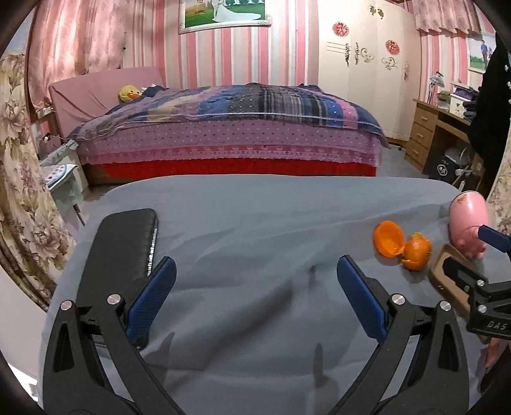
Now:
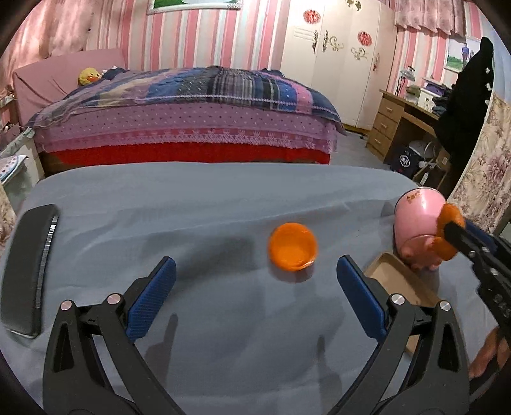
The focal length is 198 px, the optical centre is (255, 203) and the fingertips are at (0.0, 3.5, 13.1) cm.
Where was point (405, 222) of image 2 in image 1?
[458, 219]
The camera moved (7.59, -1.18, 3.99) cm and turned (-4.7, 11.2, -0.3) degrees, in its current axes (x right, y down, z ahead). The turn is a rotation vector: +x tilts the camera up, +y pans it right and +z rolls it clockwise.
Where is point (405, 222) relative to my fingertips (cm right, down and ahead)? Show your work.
Match in image 1: (458, 219)
Lens distortion: too large to triangulate
Estimated depth ≈ 16.7 cm
Right of the camera ≈ 16.1 cm
Down from the camera ≈ 2.0 cm
Offset = (right, down, depth) - fingertips = (16.1, 2.0, 16.7) - (0.0, 3.5, 13.1) = (16.1, -1.5, 3.6) cm
Would closing now pinch that exact spot? no
